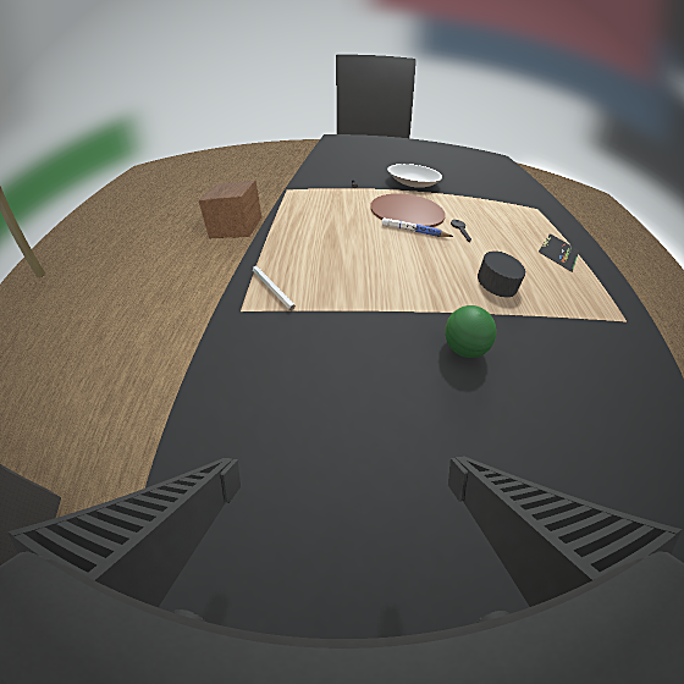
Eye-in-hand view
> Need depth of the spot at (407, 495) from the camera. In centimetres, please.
16.1 centimeters
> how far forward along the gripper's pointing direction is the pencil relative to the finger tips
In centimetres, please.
23.5 centimeters
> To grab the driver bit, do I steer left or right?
left
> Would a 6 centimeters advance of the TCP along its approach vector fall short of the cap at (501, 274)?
yes
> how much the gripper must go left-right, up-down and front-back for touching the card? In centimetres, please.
right by 30.0 centimeters, up by 17.3 centimeters, forward by 23.5 centimeters
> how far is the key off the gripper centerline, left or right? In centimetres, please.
right by 14.9 centimeters
